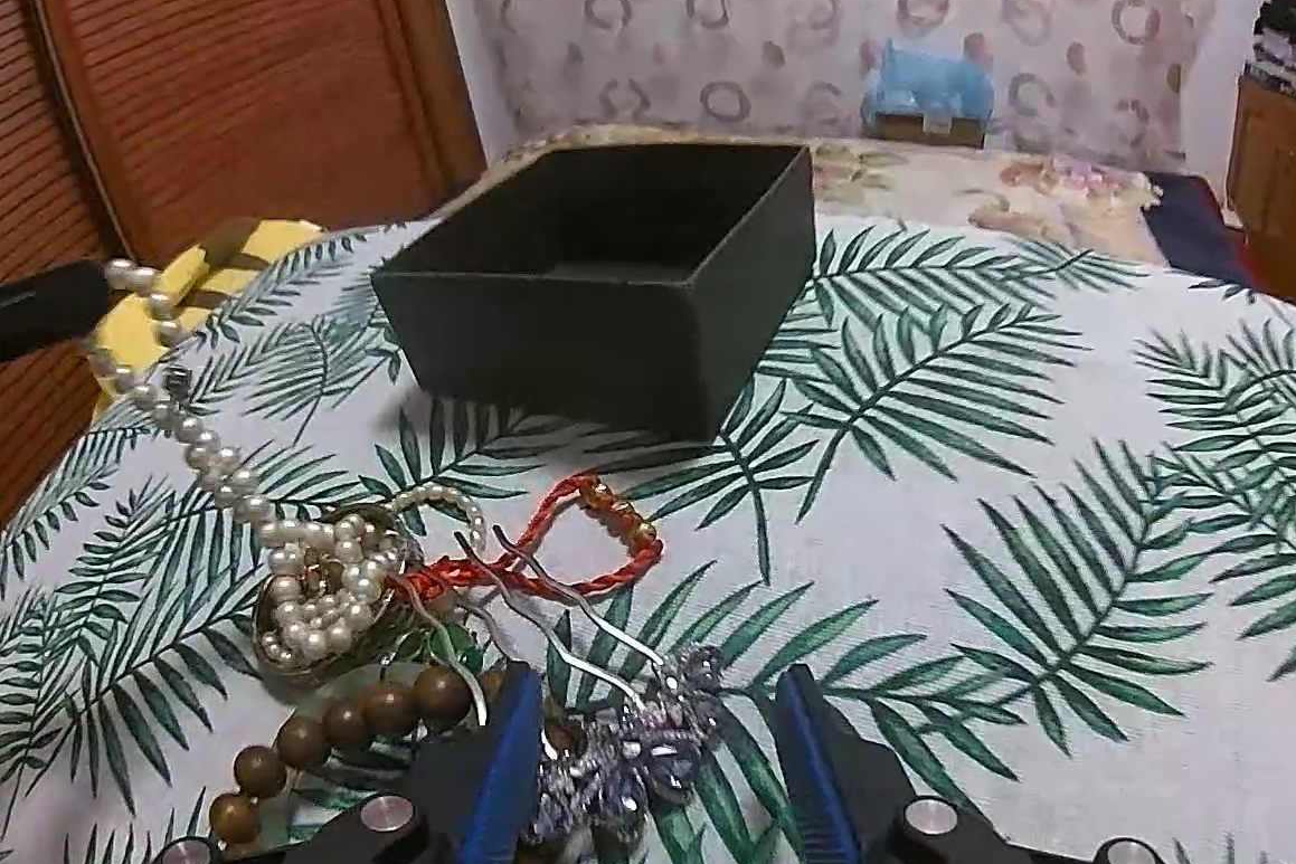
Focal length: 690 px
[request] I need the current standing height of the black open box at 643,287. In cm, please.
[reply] Around 5.7 cm
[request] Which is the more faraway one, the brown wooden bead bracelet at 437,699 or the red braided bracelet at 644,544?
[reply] The red braided bracelet
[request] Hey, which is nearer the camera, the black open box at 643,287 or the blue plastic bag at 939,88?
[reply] The black open box
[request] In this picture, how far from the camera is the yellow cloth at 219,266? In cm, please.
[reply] Around 64.3 cm
